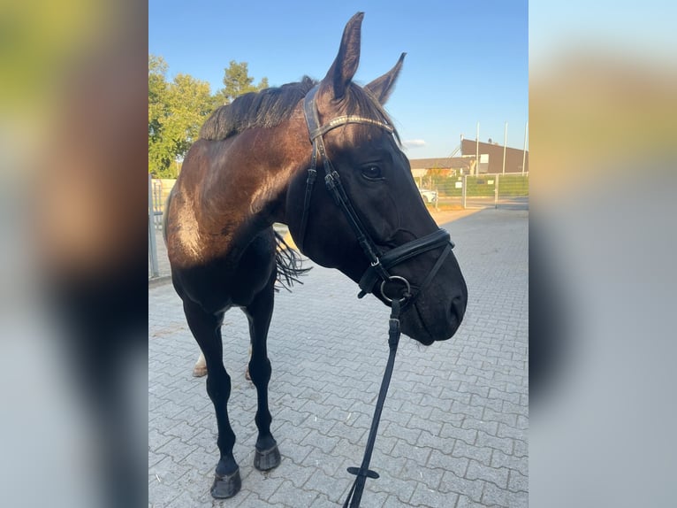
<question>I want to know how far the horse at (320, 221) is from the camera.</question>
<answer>63 in</answer>
